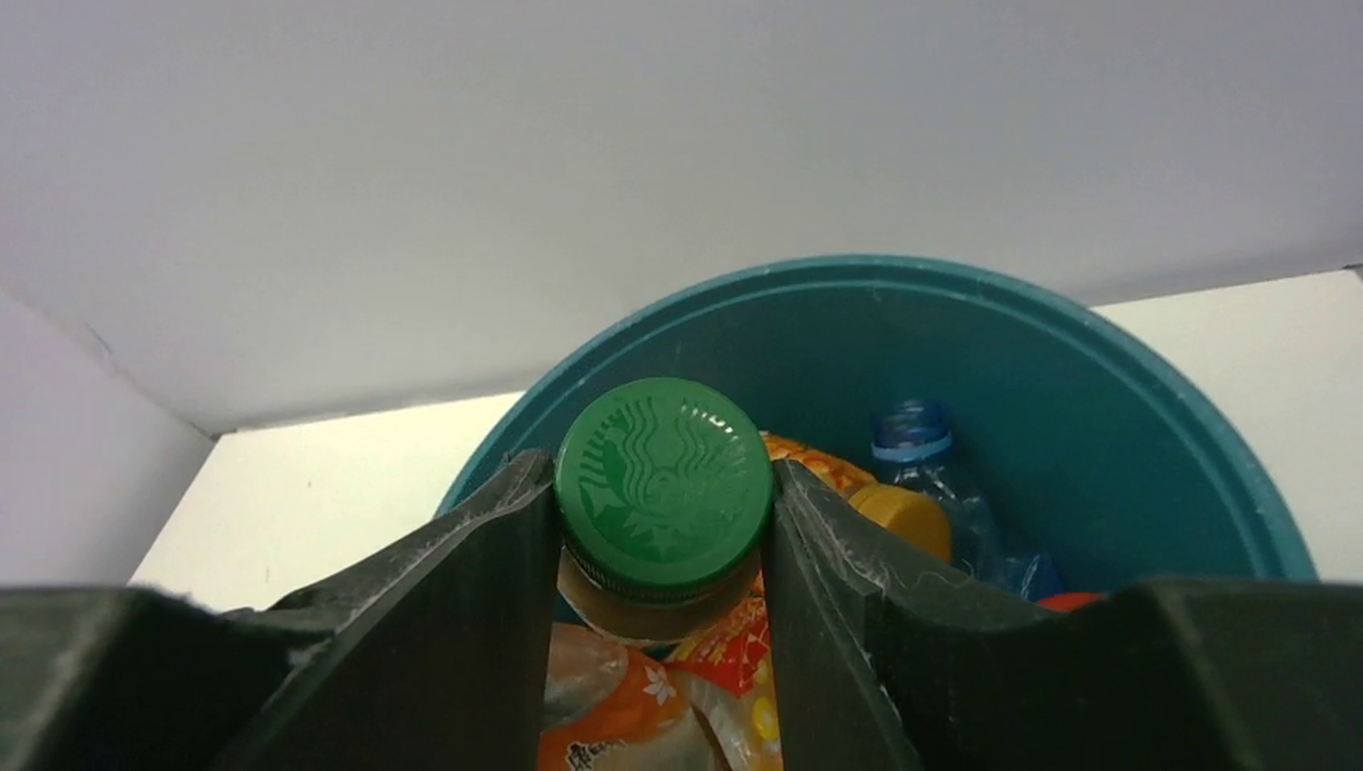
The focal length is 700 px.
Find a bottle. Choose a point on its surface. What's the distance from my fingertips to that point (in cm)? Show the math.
Where the fingertips would meet: pixel (662, 470), depth ≈ 14.9 cm
Bottle: pixel (664, 466), depth ≈ 12.0 cm
Ahead = object depth − fingertip depth = 12.0 − 14.9 = -2.9 cm
Right of the fingertips ≈ 0.1 cm
Down from the fingertips ≈ -0.4 cm
Distance = √(ahead² + right² + down²) = √((-2.9)² + 0.1² + (-0.4)²) = 2.9 cm
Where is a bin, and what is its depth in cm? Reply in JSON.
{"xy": [1119, 473], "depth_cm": 21.3}
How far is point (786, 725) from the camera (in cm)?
11.8
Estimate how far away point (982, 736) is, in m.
0.052
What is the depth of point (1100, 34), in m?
0.411
